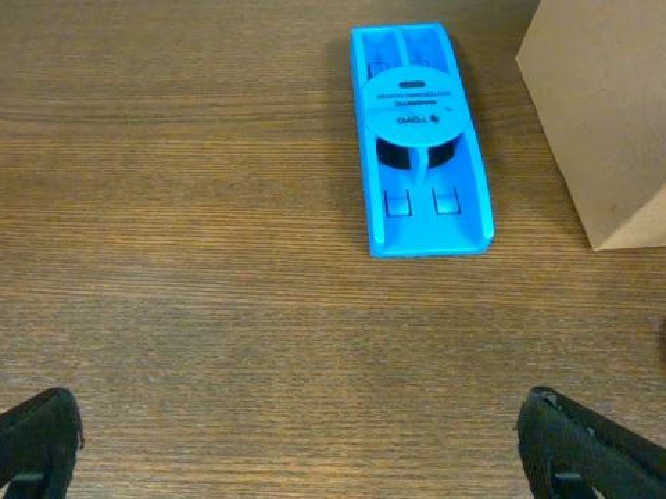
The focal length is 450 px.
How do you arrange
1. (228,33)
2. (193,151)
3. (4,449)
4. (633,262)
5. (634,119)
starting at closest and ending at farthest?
(4,449) → (634,119) → (633,262) → (193,151) → (228,33)

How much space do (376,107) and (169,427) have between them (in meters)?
0.167

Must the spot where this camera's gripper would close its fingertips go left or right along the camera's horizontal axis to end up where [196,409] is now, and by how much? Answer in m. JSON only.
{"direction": "left", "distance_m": 0.047}

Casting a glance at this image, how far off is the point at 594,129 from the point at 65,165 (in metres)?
0.258

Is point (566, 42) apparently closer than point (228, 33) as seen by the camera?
Yes

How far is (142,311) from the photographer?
0.193 meters

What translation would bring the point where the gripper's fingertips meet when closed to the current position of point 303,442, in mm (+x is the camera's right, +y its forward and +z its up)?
(-5, 75, -39)

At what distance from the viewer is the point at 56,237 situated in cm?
21.0

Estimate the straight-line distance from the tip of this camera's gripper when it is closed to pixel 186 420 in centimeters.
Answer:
9.8

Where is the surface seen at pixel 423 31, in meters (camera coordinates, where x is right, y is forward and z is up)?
(0.051, 0.257, 0.123)

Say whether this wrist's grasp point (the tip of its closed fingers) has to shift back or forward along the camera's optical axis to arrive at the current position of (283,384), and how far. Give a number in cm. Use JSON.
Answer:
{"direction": "forward", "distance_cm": 8.5}

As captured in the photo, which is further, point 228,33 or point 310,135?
point 228,33

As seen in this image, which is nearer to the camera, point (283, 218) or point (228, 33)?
point (283, 218)

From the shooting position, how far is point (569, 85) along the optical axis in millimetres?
217

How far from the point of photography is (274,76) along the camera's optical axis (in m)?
0.265

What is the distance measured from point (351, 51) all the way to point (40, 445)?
23.5 centimetres

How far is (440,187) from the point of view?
0.212 metres

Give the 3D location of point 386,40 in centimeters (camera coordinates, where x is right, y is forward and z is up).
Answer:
(2.9, 25.4, 11.7)

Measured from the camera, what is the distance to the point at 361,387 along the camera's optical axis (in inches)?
7.09

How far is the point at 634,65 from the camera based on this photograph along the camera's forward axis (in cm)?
17.6

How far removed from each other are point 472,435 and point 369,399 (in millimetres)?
40

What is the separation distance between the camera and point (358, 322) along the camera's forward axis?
0.193 meters

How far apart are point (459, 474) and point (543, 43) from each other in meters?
0.211

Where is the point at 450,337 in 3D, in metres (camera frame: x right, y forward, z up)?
(0.048, 0.191, -0.037)

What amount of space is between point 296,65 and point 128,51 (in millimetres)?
108

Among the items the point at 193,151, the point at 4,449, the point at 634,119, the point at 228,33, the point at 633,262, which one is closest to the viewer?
the point at 4,449

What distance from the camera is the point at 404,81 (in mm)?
226
